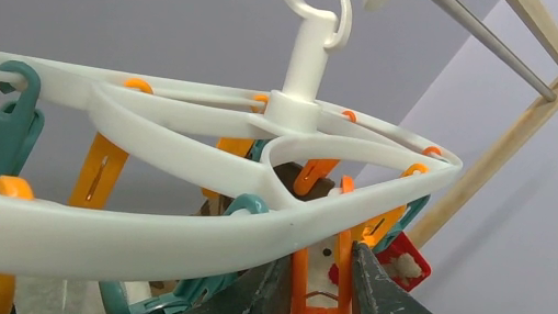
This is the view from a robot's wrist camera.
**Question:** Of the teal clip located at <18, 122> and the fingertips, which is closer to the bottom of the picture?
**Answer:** the fingertips

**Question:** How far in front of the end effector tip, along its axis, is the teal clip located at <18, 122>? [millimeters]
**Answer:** 27

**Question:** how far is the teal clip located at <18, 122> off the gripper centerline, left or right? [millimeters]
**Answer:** left 103

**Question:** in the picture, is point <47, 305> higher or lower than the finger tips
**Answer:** lower

